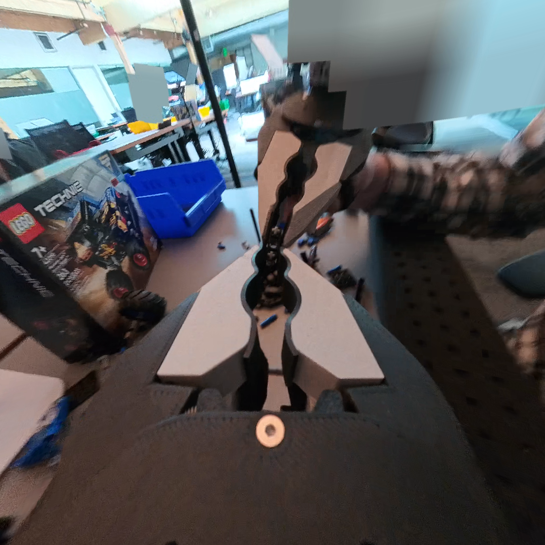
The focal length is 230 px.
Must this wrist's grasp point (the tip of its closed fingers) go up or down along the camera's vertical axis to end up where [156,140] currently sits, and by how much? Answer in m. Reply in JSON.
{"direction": "up", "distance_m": 1.327}

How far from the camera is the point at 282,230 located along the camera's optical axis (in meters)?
0.147

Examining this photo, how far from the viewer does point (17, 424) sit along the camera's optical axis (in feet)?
0.782

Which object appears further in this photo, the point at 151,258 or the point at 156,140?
the point at 156,140

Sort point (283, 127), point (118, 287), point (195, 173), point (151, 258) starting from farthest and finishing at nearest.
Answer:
point (195, 173) → point (151, 258) → point (118, 287) → point (283, 127)

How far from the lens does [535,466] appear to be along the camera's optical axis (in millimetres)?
138

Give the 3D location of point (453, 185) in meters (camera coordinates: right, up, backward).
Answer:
(0.227, 0.109, -0.287)

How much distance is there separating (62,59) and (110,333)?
310.22 inches

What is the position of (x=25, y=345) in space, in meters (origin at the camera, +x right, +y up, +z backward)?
(-0.360, -0.107, -0.333)

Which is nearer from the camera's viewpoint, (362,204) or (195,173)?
(362,204)

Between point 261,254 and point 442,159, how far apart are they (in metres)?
0.315

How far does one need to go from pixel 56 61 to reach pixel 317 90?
7.872 metres

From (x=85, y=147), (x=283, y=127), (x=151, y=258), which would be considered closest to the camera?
(x=283, y=127)

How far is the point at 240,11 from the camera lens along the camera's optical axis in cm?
452.6

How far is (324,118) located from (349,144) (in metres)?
0.033

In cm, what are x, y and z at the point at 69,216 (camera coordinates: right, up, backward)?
(-23.4, 6.4, -26.3)

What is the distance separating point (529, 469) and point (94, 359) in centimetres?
40.9

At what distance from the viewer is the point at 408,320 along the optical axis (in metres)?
0.225

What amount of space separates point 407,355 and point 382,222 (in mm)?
341

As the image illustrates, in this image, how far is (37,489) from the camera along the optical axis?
0.637ft

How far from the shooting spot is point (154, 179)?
63.4cm

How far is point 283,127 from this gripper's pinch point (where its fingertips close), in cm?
11.2

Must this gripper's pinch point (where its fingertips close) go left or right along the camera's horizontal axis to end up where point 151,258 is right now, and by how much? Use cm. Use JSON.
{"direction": "left", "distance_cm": 22.8}

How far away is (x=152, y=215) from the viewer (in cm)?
46.8

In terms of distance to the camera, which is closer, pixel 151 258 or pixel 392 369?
pixel 392 369

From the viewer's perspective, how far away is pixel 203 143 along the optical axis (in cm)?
392.9

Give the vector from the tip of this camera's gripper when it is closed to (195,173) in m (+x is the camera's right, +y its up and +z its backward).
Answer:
(-0.202, 0.245, -0.448)
